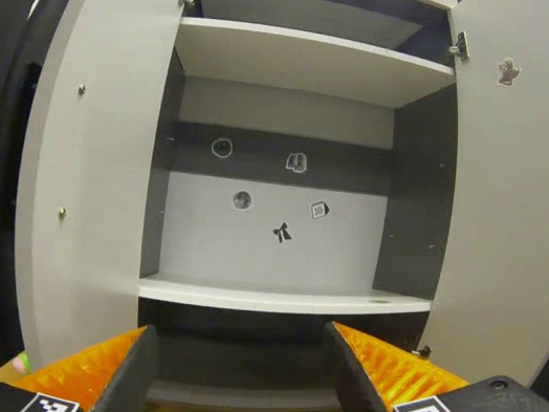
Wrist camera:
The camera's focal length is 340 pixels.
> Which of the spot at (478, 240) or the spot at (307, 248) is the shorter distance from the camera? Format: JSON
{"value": "spot at (478, 240)"}
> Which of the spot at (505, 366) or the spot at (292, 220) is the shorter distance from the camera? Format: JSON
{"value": "spot at (505, 366)"}
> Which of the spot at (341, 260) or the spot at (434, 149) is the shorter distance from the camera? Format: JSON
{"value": "spot at (434, 149)"}
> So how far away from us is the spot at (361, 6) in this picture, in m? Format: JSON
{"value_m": 0.51}
